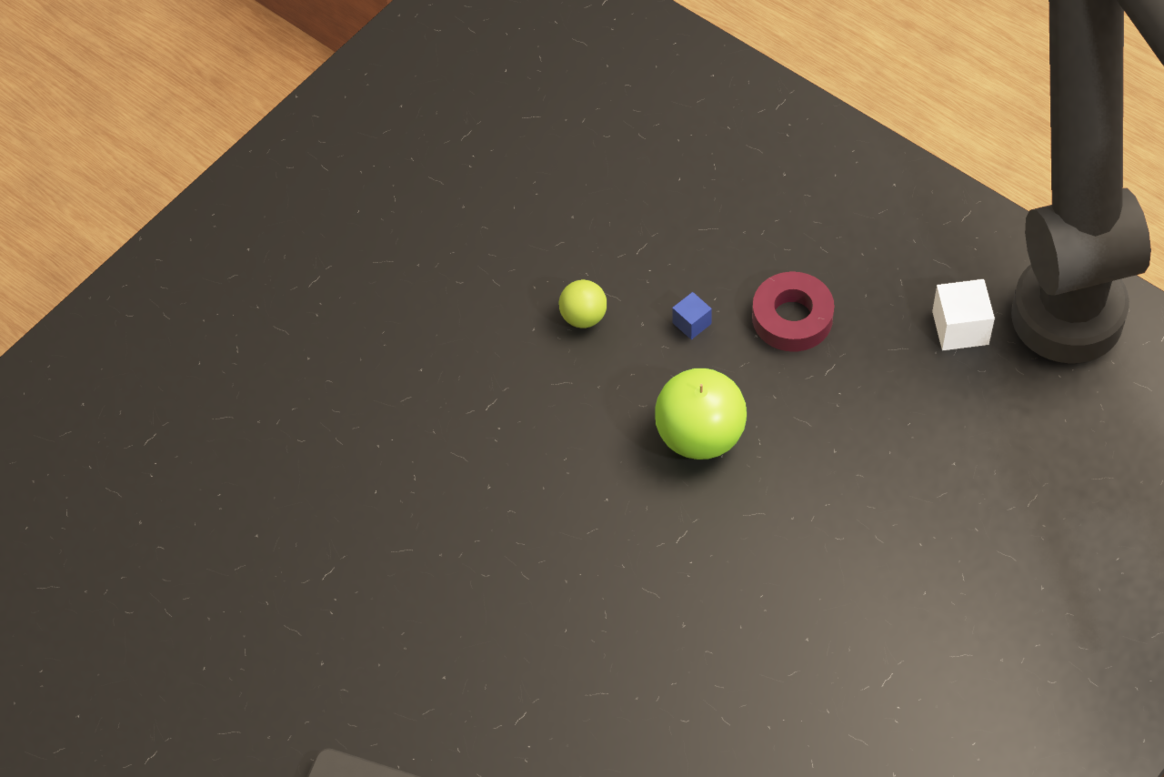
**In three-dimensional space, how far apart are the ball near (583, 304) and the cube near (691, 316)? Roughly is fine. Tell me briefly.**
It comes to 0.1 m.

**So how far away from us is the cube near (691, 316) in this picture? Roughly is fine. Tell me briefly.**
I'd estimate 1.9 m.

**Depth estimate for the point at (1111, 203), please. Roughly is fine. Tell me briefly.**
1.8 m from the camera.

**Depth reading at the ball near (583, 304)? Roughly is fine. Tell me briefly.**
The camera is 1.9 m from the ball near (583, 304).

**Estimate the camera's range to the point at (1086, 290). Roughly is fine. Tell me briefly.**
The camera is 1.8 m from the point at (1086, 290).

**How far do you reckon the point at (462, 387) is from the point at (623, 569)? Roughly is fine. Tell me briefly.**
approx 0.2 m

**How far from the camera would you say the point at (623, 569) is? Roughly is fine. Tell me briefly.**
The point at (623, 569) sits about 1.8 m away.

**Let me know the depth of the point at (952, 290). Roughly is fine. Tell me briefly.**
Approximately 1.9 m.

